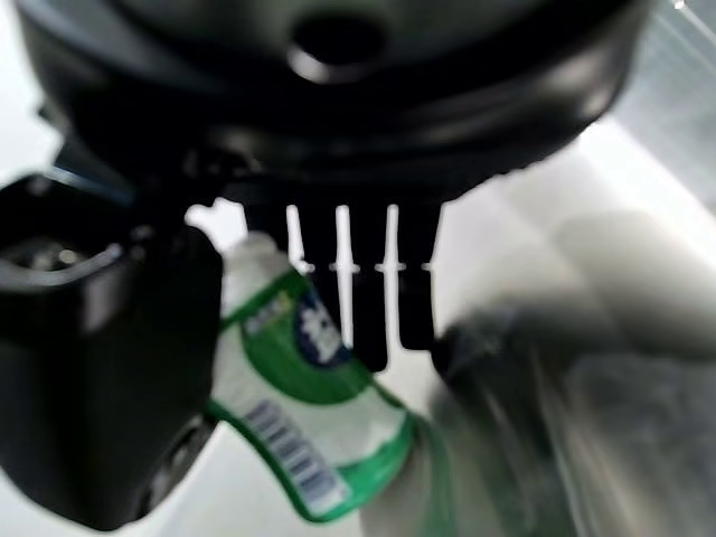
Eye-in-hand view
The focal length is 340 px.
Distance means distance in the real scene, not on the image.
[request] How far off is the point at (215, 378) from the point at (415, 478)? Answer in a sentence.
[reply] A straight line from the point at (415, 478) to the point at (215, 378) would be 0.064 m long.
[request] Say which is nearer to the lens: the point at (680, 179) or the point at (493, 495). Answer in a sentence.
[reply] Looking at the point at (680, 179) and the point at (493, 495), what sits nearer the lens is the point at (493, 495).
[request] I'd like the distance from the camera to the point at (488, 228). Answer in a sentence.
[reply] The point at (488, 228) lies at roughly 0.162 m from the camera.
[request] Determine whether the point at (641, 241) or the point at (420, 518) is closer to the camera. Answer in a sentence.
[reply] For the point at (641, 241) versus the point at (420, 518), closer to the camera is the point at (420, 518).
[request] What distance separates the point at (415, 478) from the camera? Answer in a sentence.
[reply] The z-distance from the camera to the point at (415, 478) is 0.099 m.
